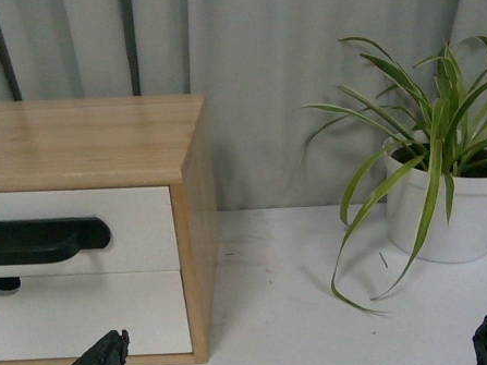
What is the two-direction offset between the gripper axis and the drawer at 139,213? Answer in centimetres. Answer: In the gripper's own frame, pointing the fingers straight at the drawer at 139,213 calls for a shift of 9.5 centimetres to the left and 8.8 centimetres down.
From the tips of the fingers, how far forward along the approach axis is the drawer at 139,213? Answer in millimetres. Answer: The fingertips would draw even with the drawer at 139,213 after a forward move of 231 millimetres.
